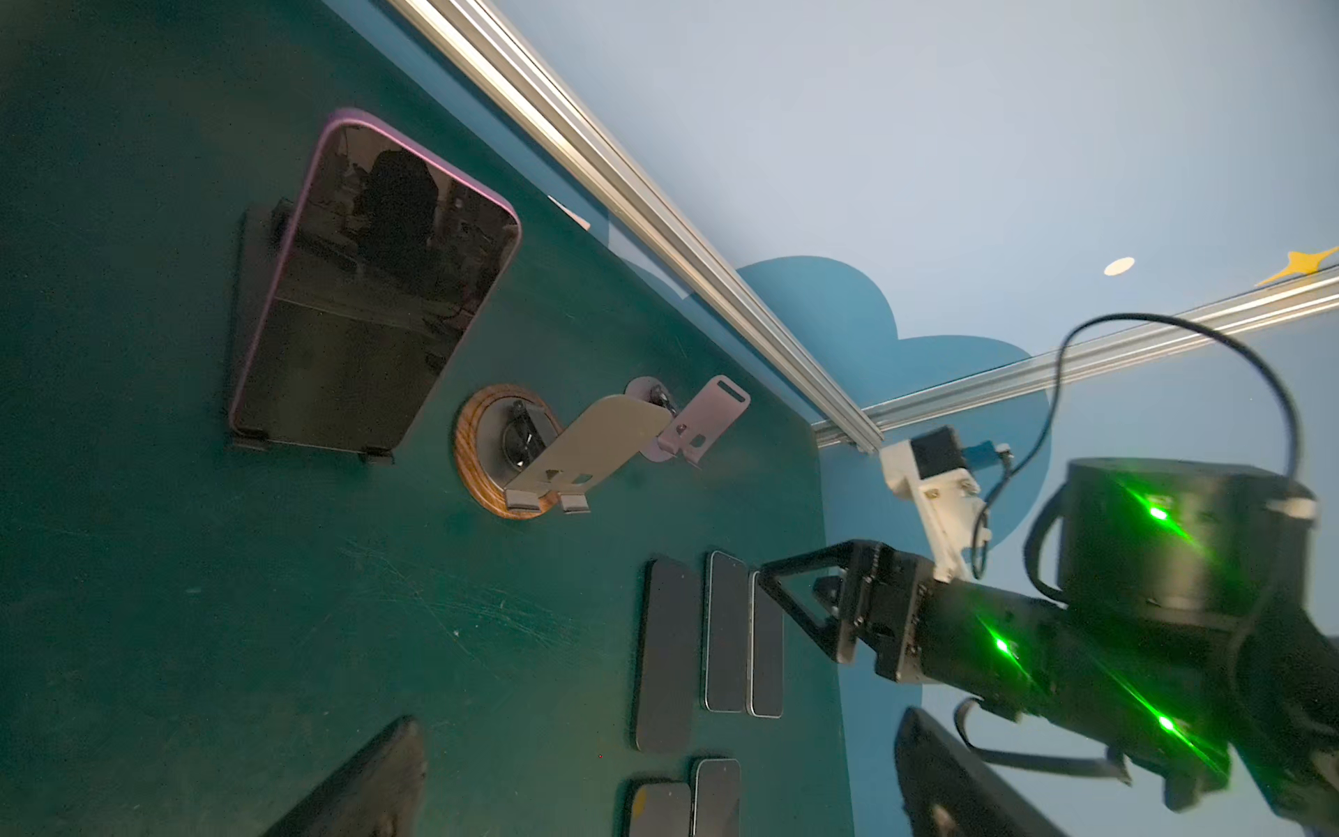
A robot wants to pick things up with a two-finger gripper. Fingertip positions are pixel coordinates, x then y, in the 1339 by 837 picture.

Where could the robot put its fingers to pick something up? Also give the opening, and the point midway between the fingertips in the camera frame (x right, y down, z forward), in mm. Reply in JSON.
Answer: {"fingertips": [[607, 383], [619, 473]], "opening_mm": 52, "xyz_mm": [-28, -20, 278]}

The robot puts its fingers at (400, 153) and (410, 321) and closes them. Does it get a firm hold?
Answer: Yes

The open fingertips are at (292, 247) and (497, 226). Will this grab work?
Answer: No

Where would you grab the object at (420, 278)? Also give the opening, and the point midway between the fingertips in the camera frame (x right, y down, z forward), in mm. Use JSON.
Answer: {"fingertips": [[276, 173], [506, 289]], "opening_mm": 83, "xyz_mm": [-97, -81, 182]}

